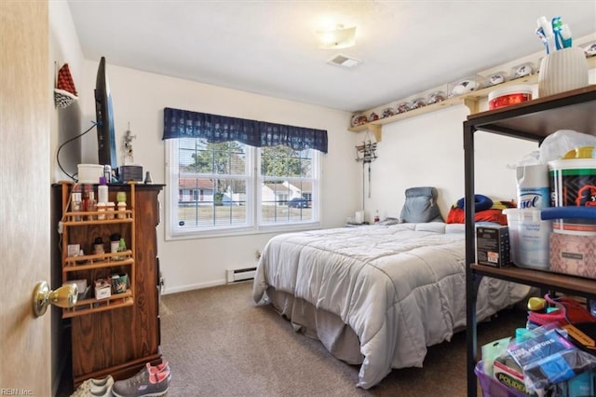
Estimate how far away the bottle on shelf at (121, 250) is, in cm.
167.3
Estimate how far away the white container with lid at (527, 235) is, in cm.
77.6
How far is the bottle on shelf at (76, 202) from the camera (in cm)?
155.8
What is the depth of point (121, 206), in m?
1.66
